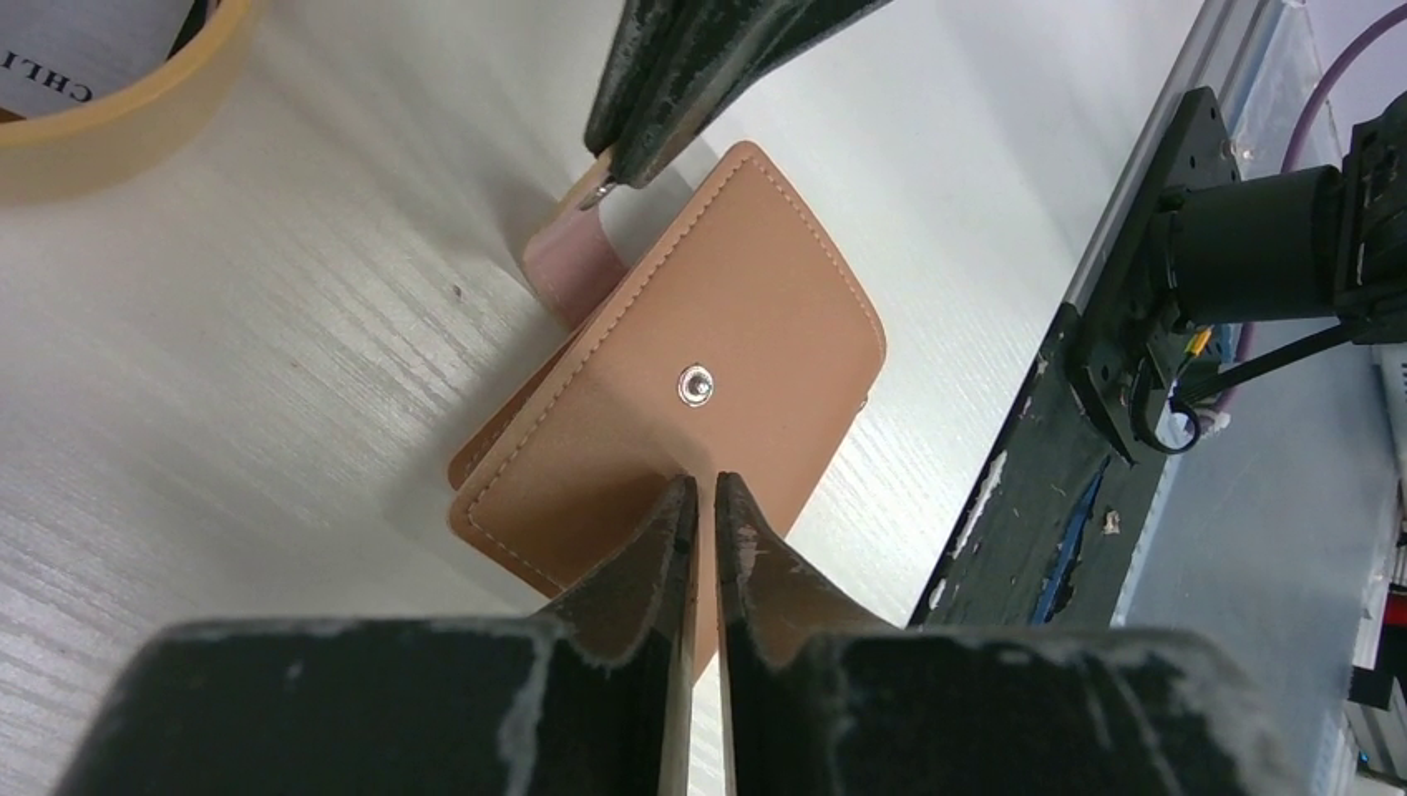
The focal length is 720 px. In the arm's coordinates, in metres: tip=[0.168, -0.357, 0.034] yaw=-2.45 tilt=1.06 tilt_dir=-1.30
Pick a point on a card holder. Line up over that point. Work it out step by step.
Card holder: pixel (710, 377)
Spot straight below the gripper: (638, 482)
Gap right in the picture ≈ 0.006 m
Gap up in the picture ≈ 0.024 m
Picture right, in the arm's axes = (cos(yaw), sin(yaw)) = (cos(-2.45), sin(-2.45)) = (-0.770, -0.638)
Picture up, in the arm's axes = (-sin(yaw), cos(yaw)) = (0.638, -0.770)
Move = gap right × picture right + gap up × picture up = 0.006 × (-0.770, -0.638) + 0.024 × (0.638, -0.770) = (0.011, -0.022) m
Goal = tip + move = (0.168, -0.357) + (0.011, -0.022) = (0.179, -0.379) m
Distance to move = √(0.011² + (-0.022)²) = 0.025 m
Already lined up (within 0.02 m)? 0.025 ≥ 0.02, so no
